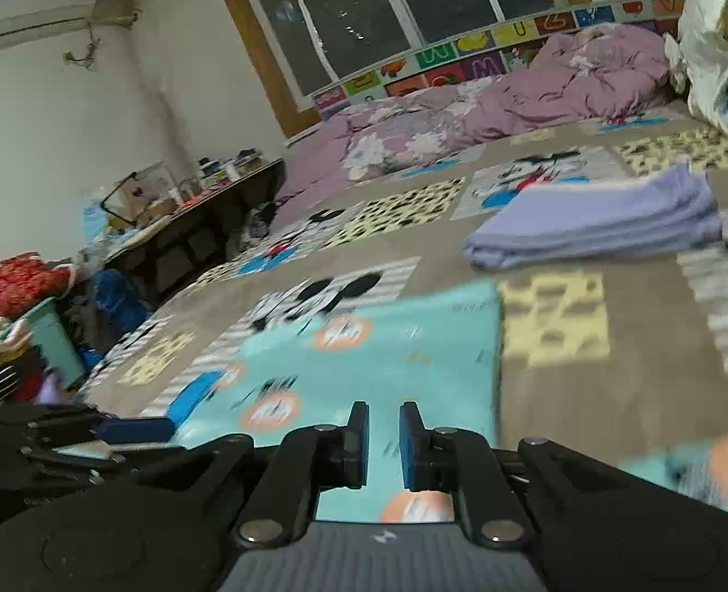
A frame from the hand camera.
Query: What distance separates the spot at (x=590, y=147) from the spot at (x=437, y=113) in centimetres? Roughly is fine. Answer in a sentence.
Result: The distance of the spot at (x=590, y=147) from the spot at (x=437, y=113) is about 74 cm.
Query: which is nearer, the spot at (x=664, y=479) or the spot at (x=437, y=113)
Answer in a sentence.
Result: Between the spot at (x=664, y=479) and the spot at (x=437, y=113), the one more in the foreground is the spot at (x=664, y=479).
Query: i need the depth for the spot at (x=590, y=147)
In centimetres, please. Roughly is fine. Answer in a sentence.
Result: The spot at (x=590, y=147) appears at a camera distance of 75 cm.
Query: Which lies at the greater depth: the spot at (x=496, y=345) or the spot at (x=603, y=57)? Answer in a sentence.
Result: Comparing the spot at (x=496, y=345) with the spot at (x=603, y=57), the object at greater depth is the spot at (x=603, y=57).
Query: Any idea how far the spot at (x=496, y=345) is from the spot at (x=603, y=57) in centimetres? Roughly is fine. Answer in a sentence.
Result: The actual distance between the spot at (x=496, y=345) and the spot at (x=603, y=57) is close to 128 cm.
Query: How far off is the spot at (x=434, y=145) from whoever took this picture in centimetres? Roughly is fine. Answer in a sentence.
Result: The z-distance from the camera to the spot at (x=434, y=145) is 130 cm.
